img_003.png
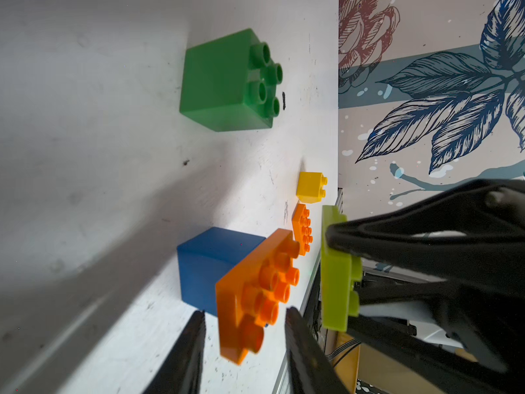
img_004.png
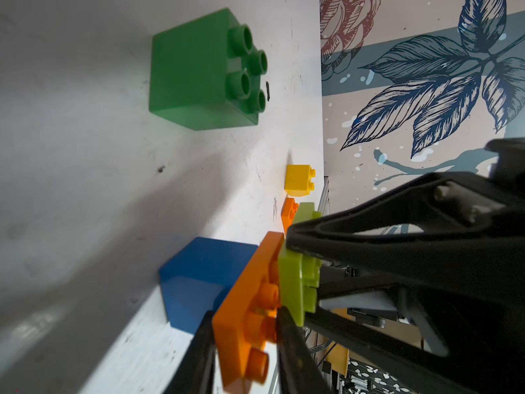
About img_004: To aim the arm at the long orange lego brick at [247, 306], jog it 0 cm to the right and 2 cm up.
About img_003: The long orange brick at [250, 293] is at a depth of 8 cm.
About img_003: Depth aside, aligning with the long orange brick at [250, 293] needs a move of 0 cm to the right and 2 cm up.
